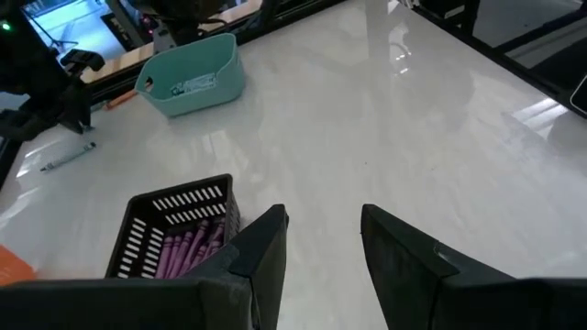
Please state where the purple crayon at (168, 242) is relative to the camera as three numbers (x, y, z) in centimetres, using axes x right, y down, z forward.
(-13.5, 7.9, 31.2)
